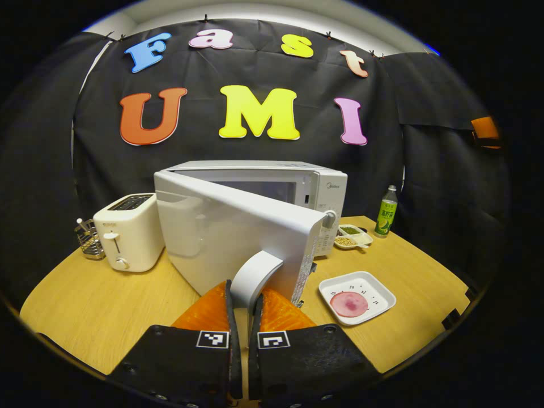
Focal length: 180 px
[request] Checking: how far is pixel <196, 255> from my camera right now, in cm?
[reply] 21.5
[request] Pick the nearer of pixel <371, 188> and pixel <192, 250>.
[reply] pixel <192, 250>
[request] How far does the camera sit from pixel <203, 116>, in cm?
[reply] 60.7
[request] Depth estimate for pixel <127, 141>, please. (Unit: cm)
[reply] 50.8
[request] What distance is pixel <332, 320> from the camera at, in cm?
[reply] 24.1
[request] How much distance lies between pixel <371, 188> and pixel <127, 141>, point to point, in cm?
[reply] 118.2
